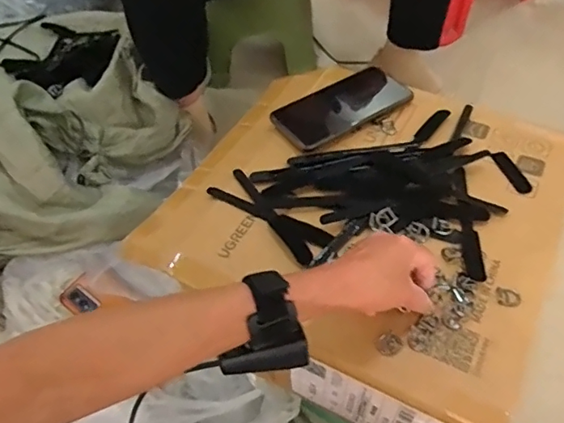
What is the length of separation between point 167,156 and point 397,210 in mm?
501

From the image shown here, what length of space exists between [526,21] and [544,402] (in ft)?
3.126

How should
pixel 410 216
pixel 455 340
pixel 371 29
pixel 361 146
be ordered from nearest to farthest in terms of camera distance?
pixel 455 340 < pixel 410 216 < pixel 361 146 < pixel 371 29

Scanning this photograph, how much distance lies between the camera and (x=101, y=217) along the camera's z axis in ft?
2.412

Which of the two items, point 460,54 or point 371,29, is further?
point 371,29

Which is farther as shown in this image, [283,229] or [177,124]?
[177,124]

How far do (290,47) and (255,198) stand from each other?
28.59 inches

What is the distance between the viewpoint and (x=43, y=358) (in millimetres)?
283

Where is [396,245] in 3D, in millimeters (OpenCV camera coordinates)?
(91, 27, 412)

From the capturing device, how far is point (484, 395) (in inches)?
15.78

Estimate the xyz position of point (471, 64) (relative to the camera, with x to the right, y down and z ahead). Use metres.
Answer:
(0.424, -0.329, 1.163)

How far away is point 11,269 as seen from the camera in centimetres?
77.5

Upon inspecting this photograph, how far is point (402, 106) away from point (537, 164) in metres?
0.167

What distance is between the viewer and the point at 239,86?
1.209m

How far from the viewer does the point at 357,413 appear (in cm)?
48.9

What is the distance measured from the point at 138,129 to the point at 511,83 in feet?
2.675

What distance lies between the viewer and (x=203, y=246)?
503 millimetres

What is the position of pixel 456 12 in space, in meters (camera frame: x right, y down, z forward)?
(0.405, -0.461, 1.206)

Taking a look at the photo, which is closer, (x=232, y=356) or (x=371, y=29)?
(x=232, y=356)

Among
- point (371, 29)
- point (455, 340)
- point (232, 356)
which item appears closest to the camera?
point (232, 356)

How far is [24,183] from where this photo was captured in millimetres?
759

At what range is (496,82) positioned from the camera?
114.7 centimetres

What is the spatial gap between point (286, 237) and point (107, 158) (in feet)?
1.474
